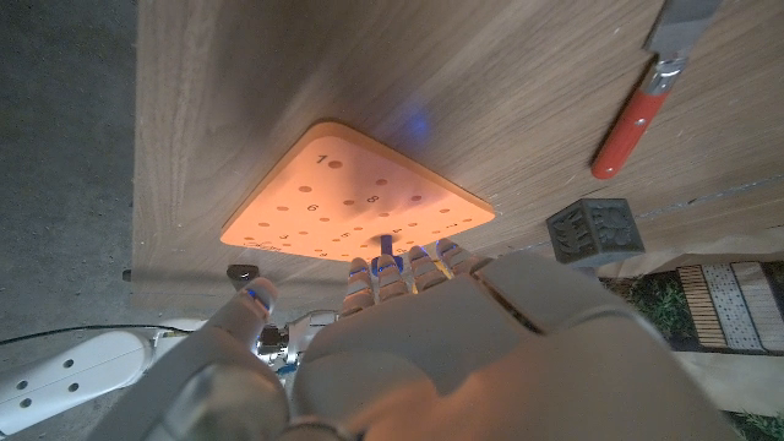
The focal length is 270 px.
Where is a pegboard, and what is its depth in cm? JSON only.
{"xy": [344, 194], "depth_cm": 21.5}
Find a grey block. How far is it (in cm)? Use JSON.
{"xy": [594, 234], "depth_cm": 26.1}
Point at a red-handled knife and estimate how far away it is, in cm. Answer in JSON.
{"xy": [684, 17], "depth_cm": 11.3}
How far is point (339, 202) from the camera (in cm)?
22.9
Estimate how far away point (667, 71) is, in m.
0.131
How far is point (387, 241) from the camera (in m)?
0.305
